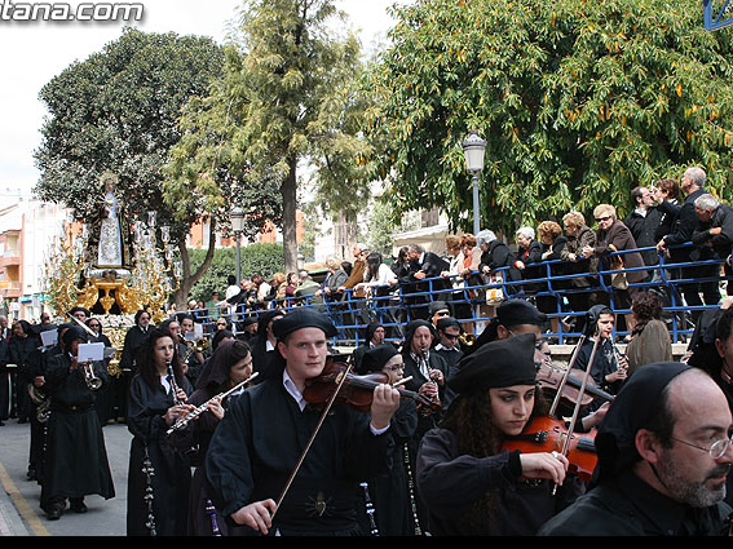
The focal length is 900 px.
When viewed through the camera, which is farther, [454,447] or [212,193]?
[212,193]

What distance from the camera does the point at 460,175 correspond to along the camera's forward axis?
77.9ft

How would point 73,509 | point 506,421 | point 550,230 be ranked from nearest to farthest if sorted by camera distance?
point 506,421 → point 73,509 → point 550,230

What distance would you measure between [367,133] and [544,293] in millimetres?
14608

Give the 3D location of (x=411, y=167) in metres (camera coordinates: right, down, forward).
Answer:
(1.23, -2.93, 24.49)

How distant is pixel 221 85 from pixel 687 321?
2243 centimetres

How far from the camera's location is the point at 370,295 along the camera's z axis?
16.0m

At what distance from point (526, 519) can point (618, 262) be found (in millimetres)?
7462

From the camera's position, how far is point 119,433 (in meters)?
15.9

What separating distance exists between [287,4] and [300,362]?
74.5 feet

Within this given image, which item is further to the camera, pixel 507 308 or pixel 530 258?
pixel 530 258

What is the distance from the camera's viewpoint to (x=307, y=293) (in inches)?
763

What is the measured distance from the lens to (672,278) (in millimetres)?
10031

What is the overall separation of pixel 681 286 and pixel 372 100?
17232mm

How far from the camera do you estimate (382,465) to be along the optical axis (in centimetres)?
412

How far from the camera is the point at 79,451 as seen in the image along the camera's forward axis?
9.51 meters

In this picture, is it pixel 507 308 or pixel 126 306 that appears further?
pixel 126 306

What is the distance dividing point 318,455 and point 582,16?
20.2m

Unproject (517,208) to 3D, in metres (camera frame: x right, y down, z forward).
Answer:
(3.90, -1.70, 23.15)

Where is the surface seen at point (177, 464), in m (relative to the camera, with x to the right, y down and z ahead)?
(-1.52, 1.53, 7.28)

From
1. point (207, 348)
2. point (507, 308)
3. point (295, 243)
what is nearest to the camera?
point (507, 308)

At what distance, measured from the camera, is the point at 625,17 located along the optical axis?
70.8 feet

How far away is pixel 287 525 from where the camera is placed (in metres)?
4.10
